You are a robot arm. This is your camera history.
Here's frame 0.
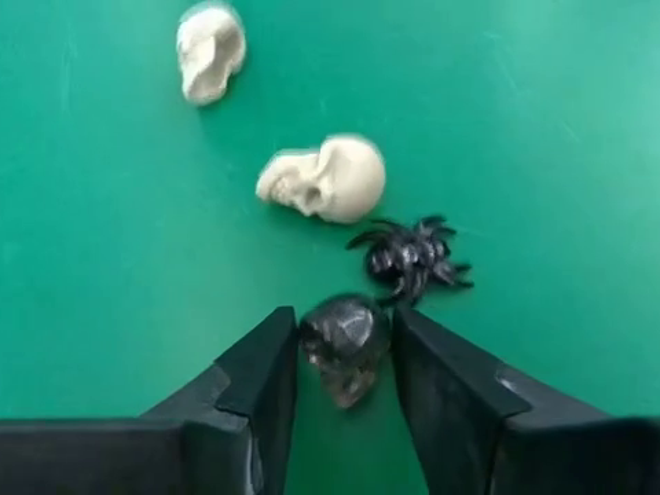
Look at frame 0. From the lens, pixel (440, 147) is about 14 cm away.
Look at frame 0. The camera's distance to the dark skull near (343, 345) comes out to 10 cm.
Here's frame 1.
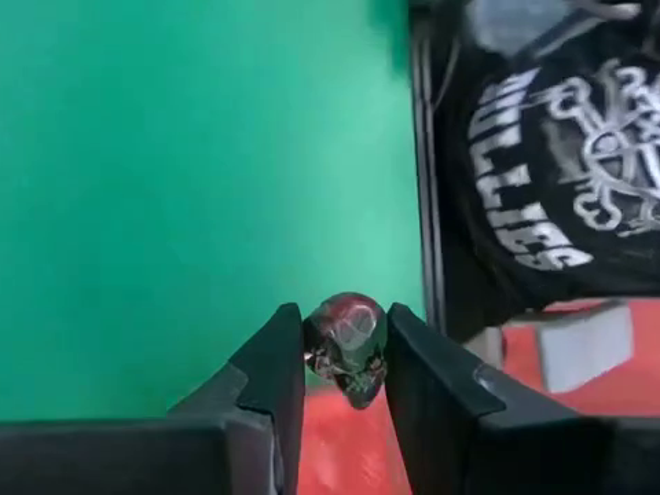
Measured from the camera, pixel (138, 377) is 17 cm away.
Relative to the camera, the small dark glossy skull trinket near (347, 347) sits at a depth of 9 cm.
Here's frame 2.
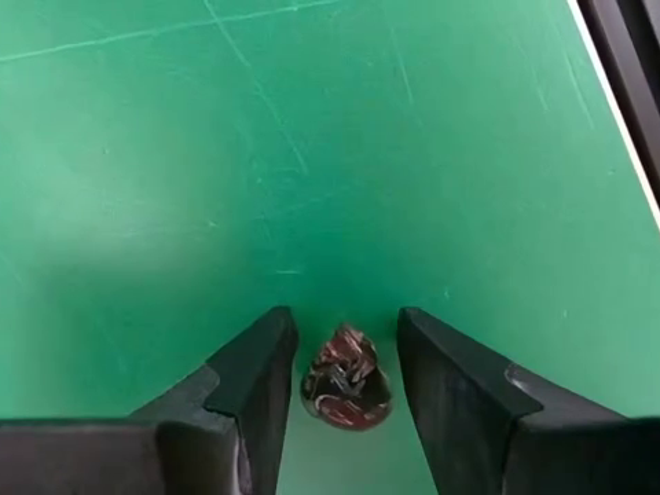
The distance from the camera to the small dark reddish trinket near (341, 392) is 10 cm.
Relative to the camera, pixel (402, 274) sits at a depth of 11 cm.
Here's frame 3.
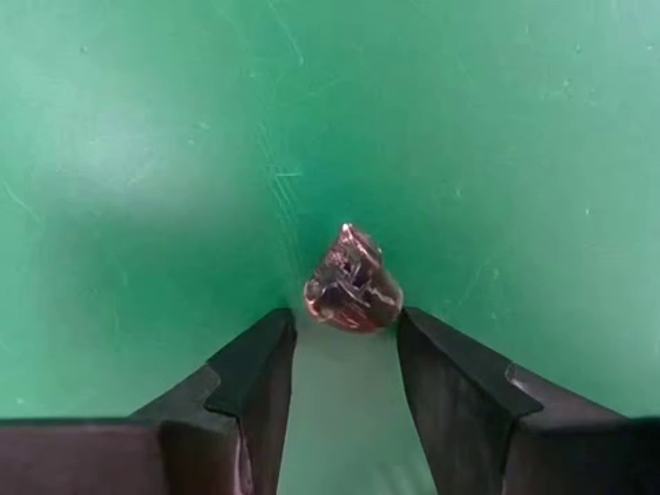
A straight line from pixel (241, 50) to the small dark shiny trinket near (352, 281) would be 5 cm long.
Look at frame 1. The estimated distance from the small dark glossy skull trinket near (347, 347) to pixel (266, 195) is 16 cm.
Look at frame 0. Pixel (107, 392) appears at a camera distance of 10 cm.
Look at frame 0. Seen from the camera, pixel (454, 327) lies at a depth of 11 cm.
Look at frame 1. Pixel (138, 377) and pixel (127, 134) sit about 10 cm from each other.
